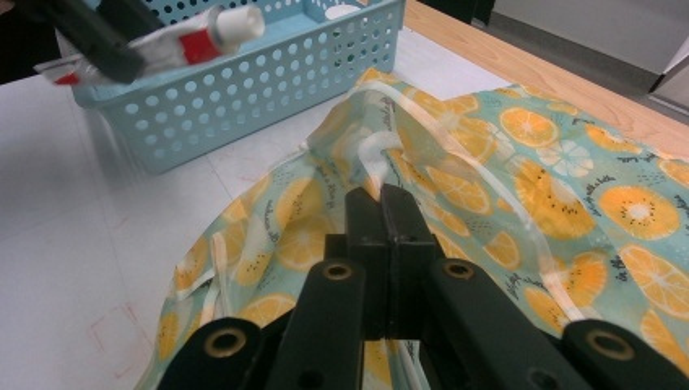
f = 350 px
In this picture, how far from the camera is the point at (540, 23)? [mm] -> 1525 millimeters
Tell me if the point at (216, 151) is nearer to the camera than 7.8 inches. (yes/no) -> No
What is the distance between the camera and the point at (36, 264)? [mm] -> 256 millimeters
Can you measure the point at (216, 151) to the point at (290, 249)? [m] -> 0.136 meters
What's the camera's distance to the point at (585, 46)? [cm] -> 141.6 centimeters
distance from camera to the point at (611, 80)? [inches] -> 54.4 inches
